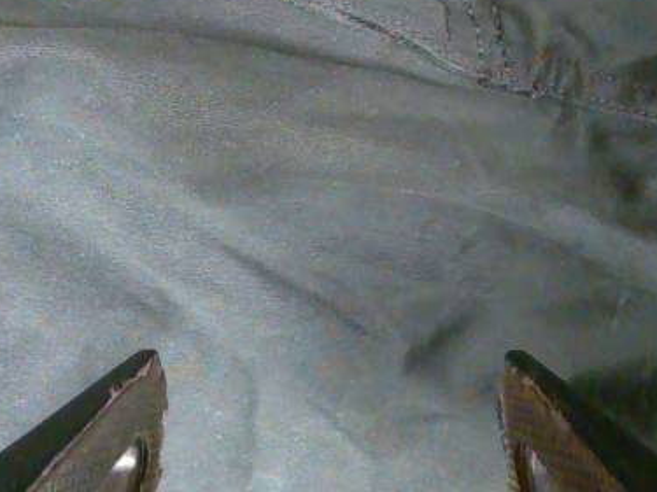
[INFO] horizontal and vertical gripper correction for the fabric at (339,126): Right 1 mm, up 14 mm
[INFO] forward gap from fingertips along the gripper's pointing direction to the fabric at (339,126): 80 mm
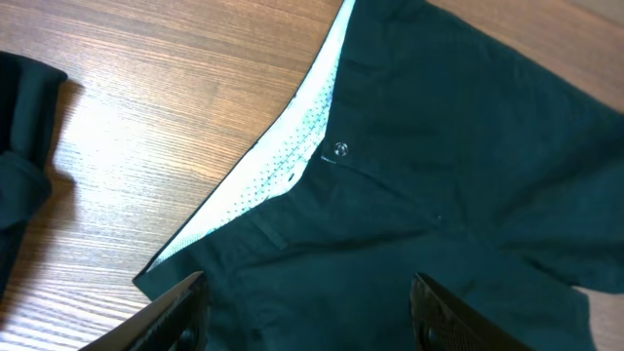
[INFO] horizontal and vertical gripper correction for the fabric at (31,81): Left 236 mm, up 28 mm
[INFO] forward gap from fingertips along the gripper's pointing direction to the fabric at (31,81): 201 mm
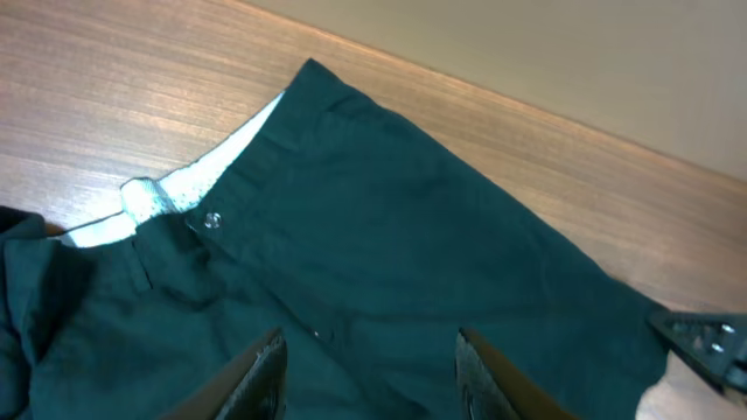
[INFO] forward gap from fingertips along the gripper's pointing direction to the fabric at (351,243): 255 mm
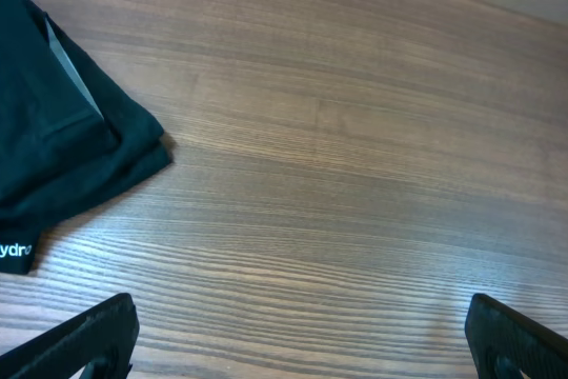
[INFO] forward gap from fingertips along the gripper's pointing direction to the fabric at (64,145): 228 mm
